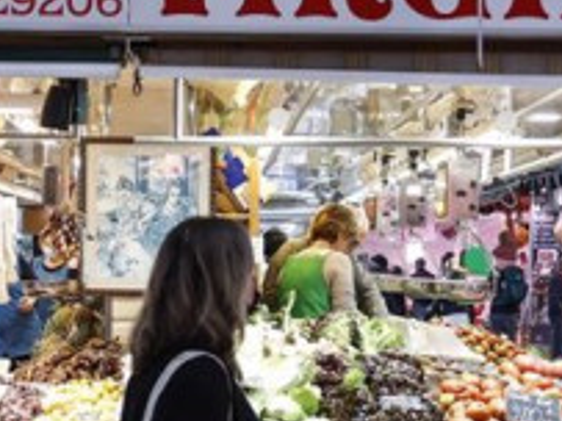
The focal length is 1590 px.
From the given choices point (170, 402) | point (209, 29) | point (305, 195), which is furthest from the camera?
point (305, 195)

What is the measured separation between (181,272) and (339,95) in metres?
6.29

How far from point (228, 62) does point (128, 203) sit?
72.4 inches

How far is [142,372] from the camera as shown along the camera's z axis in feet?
10.0

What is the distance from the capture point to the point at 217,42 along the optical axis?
17.8 feet

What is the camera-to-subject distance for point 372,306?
888 cm

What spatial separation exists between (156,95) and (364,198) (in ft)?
30.7

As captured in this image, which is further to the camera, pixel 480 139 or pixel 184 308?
pixel 480 139

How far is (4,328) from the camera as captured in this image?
34.7ft

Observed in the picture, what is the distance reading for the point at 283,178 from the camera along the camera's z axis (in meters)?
25.0

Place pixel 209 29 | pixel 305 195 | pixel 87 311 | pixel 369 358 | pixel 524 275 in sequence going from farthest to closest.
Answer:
pixel 305 195 > pixel 524 275 > pixel 87 311 > pixel 369 358 > pixel 209 29

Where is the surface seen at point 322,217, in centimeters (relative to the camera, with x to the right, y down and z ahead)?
(22, 4, 856)

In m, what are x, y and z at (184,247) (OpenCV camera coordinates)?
(-0.19, 0.07, 3.10)

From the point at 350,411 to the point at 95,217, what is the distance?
1953 mm

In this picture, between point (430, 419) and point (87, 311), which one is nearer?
point (430, 419)

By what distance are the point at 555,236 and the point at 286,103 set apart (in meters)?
7.67

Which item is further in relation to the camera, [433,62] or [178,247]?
[433,62]

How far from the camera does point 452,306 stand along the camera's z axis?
18.0 meters

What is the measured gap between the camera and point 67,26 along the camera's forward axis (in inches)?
206

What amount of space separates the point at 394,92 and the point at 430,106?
272 mm

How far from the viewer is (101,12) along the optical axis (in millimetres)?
5223

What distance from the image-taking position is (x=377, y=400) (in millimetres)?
5683

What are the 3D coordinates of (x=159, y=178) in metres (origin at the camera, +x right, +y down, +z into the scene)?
(-0.54, -0.14, 7.13)
